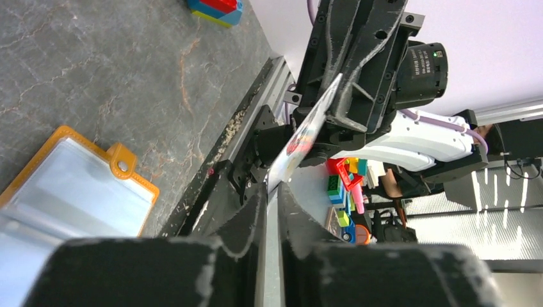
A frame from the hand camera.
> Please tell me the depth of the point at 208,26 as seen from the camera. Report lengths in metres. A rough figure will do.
About 0.42m
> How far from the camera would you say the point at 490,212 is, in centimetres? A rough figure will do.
About 399cm
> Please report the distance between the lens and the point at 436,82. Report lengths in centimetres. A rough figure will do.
About 27cm
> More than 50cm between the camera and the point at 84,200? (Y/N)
N
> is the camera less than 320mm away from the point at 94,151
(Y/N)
Y
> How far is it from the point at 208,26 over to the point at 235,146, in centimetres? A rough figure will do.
About 19cm
